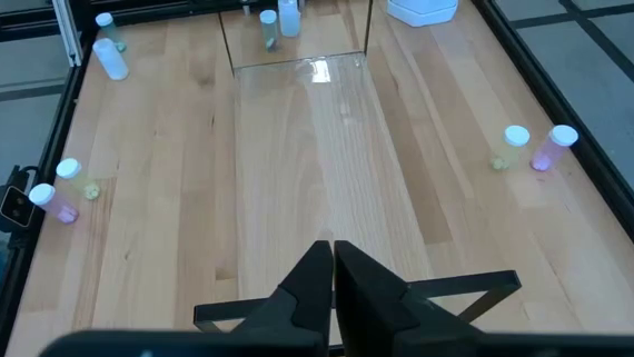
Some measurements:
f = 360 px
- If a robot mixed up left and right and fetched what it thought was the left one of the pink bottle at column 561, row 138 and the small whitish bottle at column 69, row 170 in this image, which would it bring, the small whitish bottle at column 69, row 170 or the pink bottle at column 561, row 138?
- The pink bottle.
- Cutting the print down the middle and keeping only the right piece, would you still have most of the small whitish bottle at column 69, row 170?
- No.
